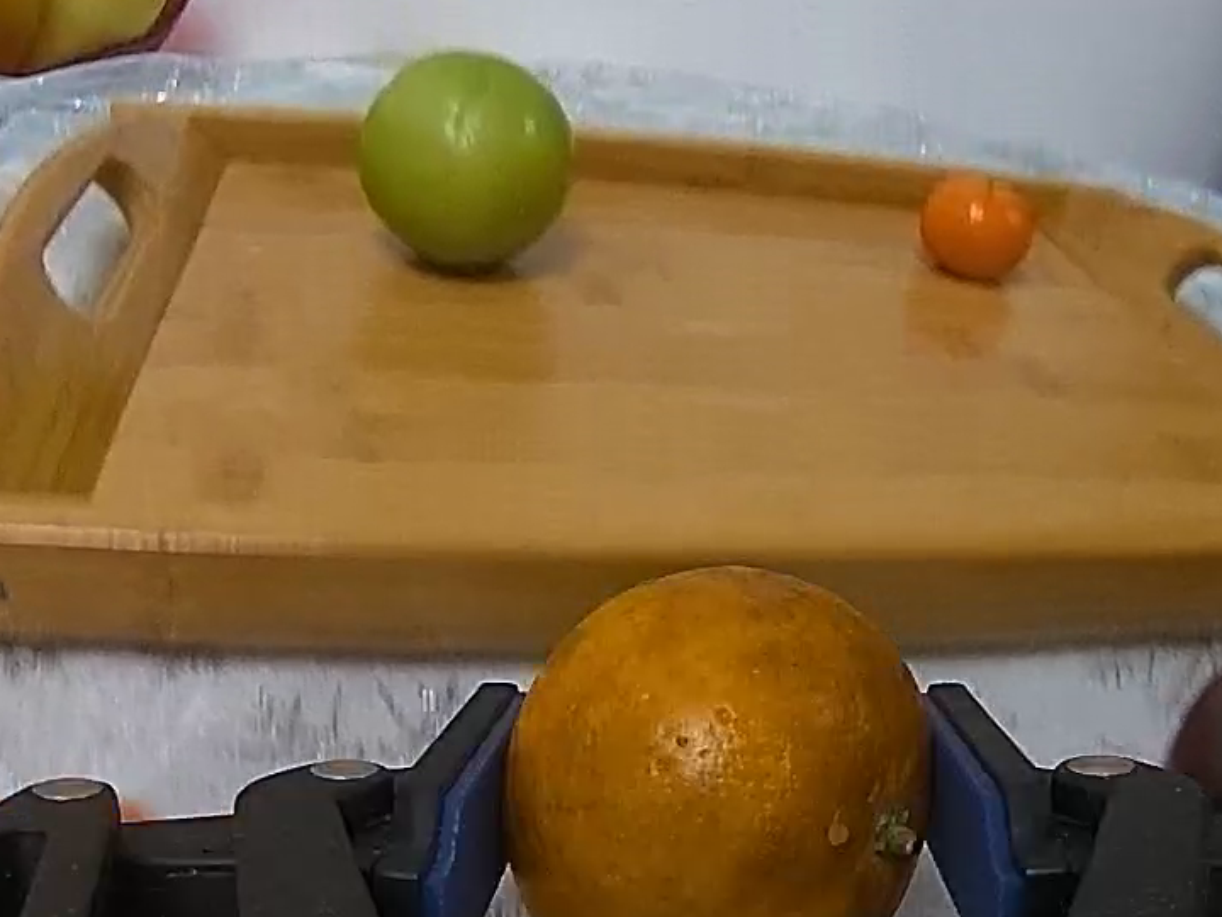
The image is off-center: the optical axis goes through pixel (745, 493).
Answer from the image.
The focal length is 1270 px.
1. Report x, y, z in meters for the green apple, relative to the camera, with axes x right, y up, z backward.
(-0.069, 0.067, -0.324)
